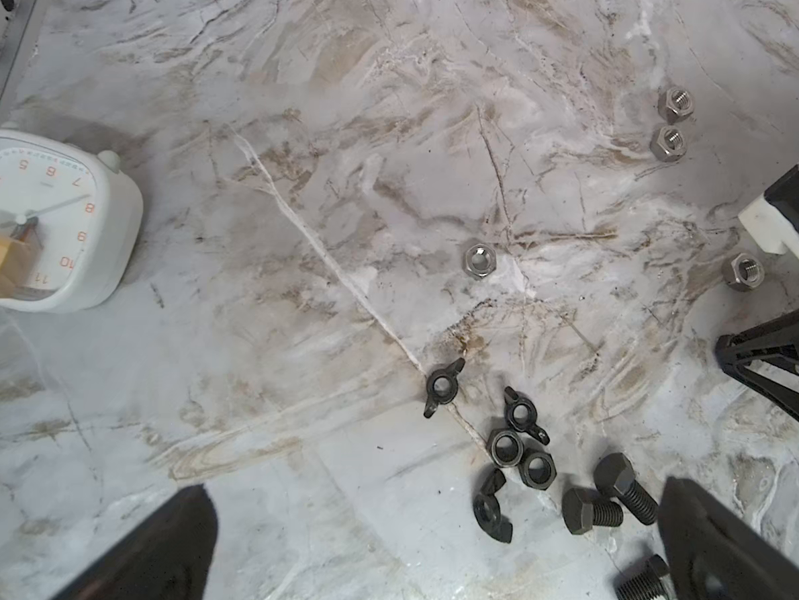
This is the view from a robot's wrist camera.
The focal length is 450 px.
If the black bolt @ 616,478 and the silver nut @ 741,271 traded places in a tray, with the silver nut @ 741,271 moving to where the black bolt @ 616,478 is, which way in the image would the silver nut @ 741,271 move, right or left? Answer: left
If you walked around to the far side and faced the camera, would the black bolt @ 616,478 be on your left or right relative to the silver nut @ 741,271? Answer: right
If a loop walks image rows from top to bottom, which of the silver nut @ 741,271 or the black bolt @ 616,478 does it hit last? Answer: the black bolt
